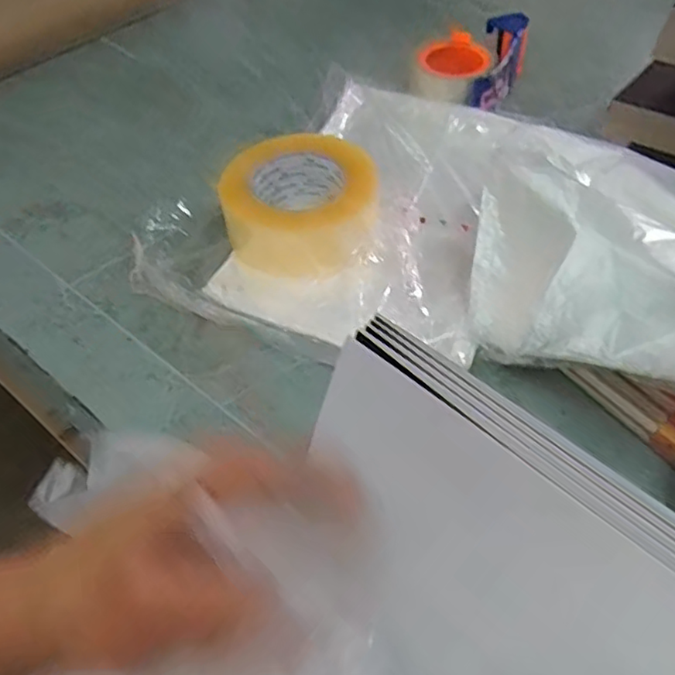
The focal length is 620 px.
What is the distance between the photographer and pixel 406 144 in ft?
2.065

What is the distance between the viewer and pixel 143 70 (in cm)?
73.3

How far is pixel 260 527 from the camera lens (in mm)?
171

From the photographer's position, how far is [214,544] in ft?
0.552

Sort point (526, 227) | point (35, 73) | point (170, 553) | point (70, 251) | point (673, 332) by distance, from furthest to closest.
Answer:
point (35, 73) → point (70, 251) → point (526, 227) → point (673, 332) → point (170, 553)

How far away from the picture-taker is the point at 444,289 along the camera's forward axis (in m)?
0.506

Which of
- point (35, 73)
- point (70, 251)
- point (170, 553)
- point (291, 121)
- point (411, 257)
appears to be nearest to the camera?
point (170, 553)

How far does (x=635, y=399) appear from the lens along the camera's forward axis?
1.399 feet

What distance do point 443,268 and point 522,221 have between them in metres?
0.090

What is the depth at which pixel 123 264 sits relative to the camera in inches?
21.29

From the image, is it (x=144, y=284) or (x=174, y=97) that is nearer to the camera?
(x=144, y=284)

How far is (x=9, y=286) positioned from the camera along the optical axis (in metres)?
0.545

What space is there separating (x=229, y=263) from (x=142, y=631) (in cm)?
38.9

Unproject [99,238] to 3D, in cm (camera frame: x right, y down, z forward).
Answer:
(-22.1, -9.2, 57.2)

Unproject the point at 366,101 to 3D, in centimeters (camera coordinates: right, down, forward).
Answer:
(3.1, -25.2, 65.9)

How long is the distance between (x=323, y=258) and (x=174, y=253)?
0.135 m

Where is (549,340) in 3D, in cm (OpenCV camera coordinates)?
(14.3, 0.2, 41.6)

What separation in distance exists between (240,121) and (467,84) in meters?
0.259

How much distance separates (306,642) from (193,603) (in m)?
0.041

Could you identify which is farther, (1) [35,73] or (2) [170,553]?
(1) [35,73]

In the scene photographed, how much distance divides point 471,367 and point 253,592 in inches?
12.76

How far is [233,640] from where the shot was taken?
17.1cm

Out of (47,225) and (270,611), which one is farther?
(47,225)
